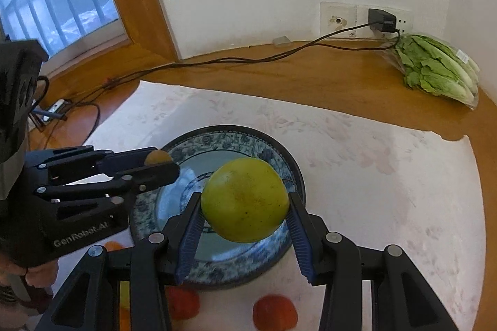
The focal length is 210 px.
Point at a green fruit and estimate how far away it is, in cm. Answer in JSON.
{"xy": [244, 198], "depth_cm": 9.3}
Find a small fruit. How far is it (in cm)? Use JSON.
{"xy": [158, 158], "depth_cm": 16.3}
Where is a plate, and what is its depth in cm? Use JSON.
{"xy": [280, 159], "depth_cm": 21.0}
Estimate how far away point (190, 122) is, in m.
0.29
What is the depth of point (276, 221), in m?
0.10
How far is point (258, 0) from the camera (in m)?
0.36
